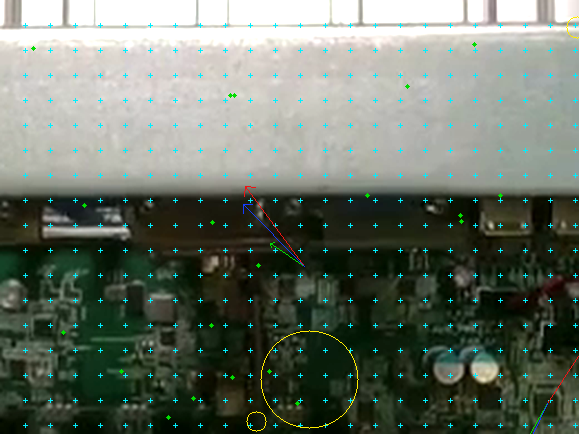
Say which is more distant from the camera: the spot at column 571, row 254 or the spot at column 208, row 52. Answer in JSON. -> {"value": "spot at column 571, row 254"}
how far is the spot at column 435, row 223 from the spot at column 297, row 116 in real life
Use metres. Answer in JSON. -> {"value_m": 0.049}
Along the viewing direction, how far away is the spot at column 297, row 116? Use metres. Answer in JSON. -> {"value_m": 0.083}
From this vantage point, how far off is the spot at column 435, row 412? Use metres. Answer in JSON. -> {"value_m": 0.236}
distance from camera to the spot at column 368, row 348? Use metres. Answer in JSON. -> {"value_m": 0.236}
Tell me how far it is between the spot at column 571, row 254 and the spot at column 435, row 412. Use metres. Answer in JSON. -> {"value_m": 0.055}
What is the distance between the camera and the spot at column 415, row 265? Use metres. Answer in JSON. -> {"value_m": 0.237}
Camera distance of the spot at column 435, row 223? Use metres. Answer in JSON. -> {"value_m": 0.127}
